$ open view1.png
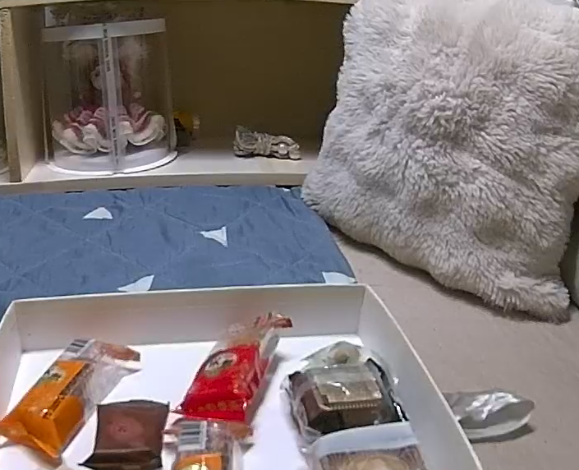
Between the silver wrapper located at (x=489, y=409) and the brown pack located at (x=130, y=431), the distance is 299 mm.
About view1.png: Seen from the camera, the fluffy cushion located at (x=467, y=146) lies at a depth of 648 mm.
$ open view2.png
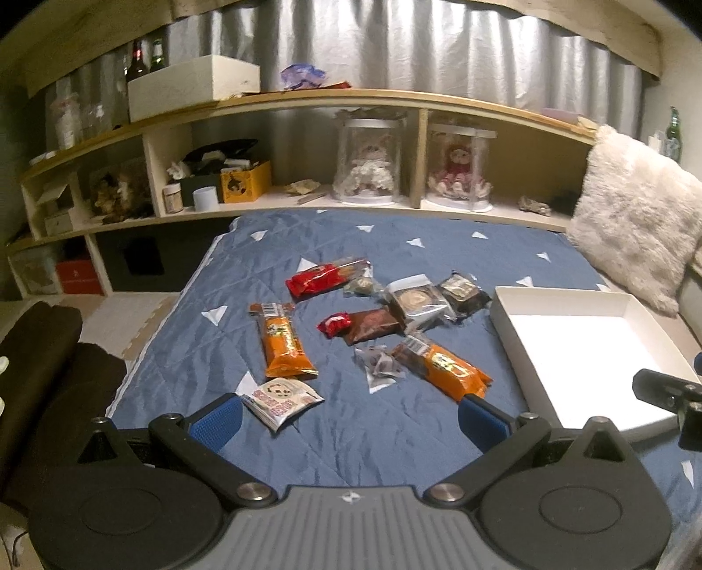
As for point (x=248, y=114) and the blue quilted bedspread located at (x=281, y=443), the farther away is point (x=248, y=114).
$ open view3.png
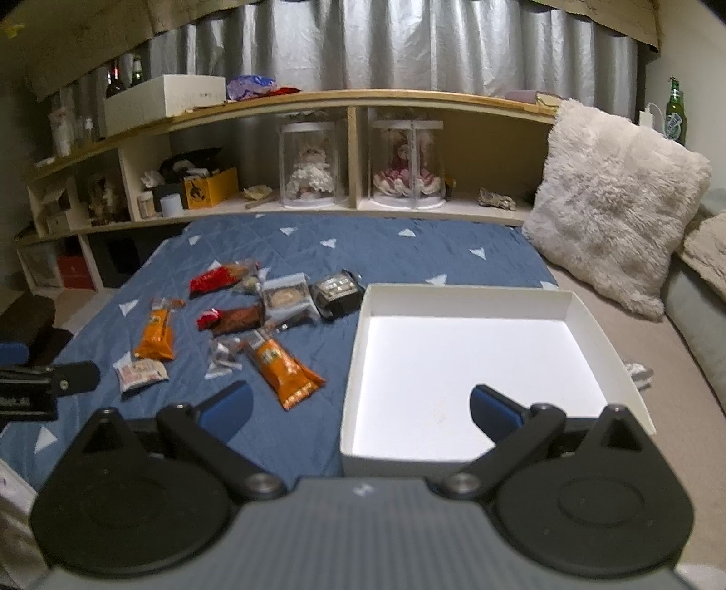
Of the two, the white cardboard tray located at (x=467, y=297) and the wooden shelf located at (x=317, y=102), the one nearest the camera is the white cardboard tray.
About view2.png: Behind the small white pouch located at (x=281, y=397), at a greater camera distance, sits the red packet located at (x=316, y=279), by 145 mm.
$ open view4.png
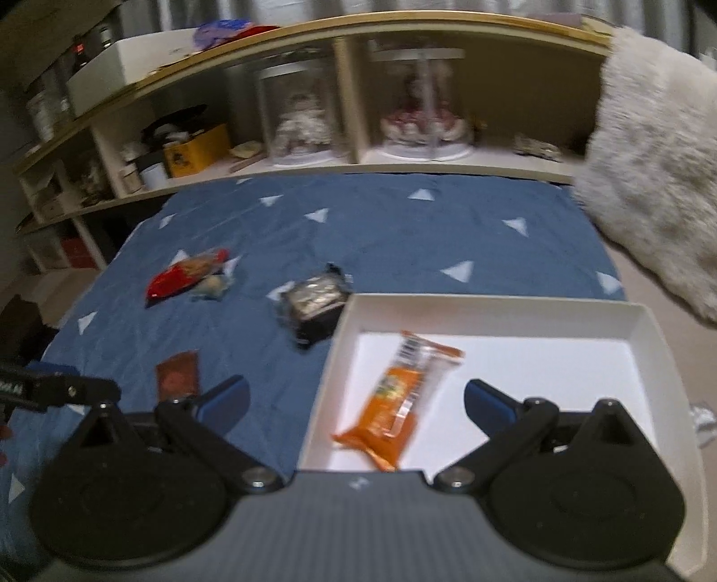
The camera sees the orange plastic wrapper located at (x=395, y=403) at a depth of 256 mm.
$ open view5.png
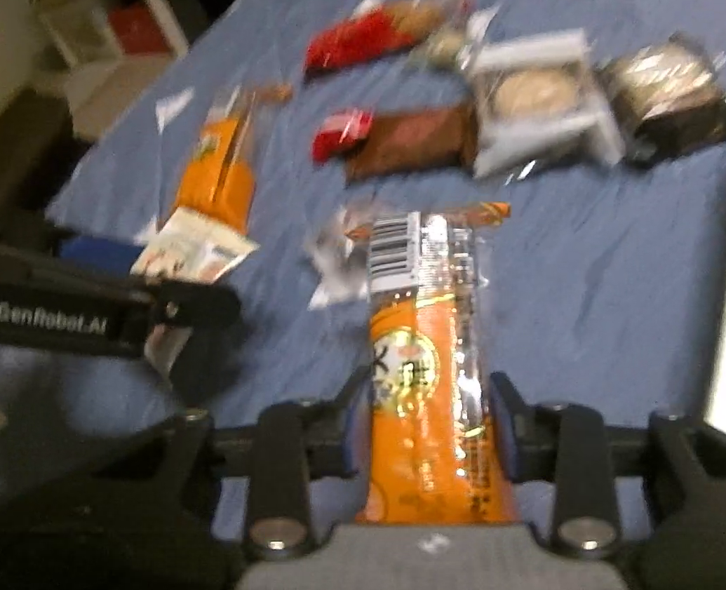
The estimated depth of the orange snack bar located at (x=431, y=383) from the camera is 130 mm.
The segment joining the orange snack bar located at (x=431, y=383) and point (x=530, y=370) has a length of 101 mm.
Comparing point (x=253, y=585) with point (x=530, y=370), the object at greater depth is point (x=530, y=370).
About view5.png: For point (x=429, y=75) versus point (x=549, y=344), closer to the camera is point (x=549, y=344).
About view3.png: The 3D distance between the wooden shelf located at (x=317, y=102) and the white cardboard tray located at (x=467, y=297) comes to 542 mm.
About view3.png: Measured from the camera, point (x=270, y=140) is 977 mm away.
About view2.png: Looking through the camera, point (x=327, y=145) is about 923 mm away.
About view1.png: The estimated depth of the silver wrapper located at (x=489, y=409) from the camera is 489 mm.
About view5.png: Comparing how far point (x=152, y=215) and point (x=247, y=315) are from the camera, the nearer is point (x=247, y=315).
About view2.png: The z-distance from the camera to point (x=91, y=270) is 902 mm.
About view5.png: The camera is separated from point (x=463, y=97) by 301 mm.
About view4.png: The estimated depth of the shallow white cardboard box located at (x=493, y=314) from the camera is 308 mm.
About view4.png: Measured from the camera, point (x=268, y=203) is 531 mm away.
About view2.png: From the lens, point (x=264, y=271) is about 528 mm away.
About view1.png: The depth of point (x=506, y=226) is 639 mm.
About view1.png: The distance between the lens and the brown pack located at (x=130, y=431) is 398 mm.
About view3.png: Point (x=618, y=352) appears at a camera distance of 423 mm.
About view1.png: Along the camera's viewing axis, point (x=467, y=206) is 650 mm out.
